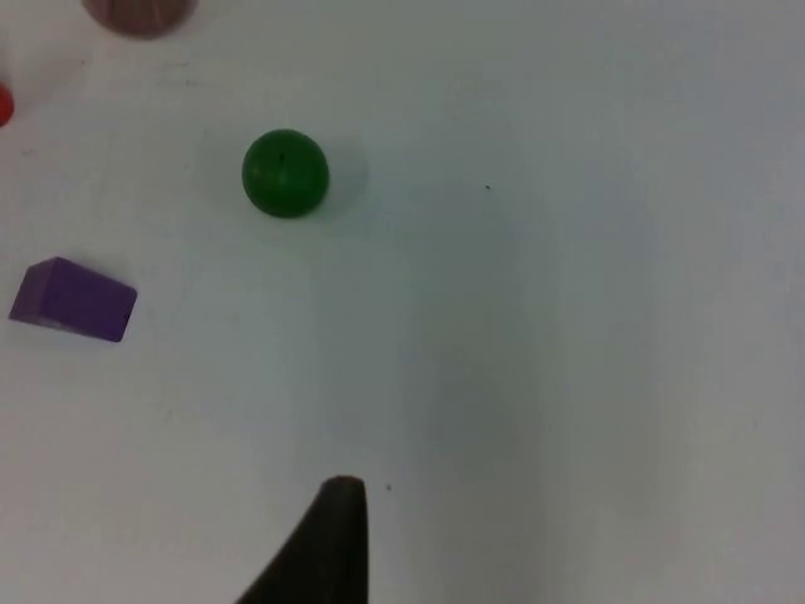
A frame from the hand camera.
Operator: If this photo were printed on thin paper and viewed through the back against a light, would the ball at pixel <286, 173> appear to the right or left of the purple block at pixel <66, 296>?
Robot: Left.
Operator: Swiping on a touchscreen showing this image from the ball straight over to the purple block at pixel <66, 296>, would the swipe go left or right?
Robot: Left.
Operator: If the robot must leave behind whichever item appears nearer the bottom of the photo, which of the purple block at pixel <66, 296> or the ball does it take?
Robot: The ball.
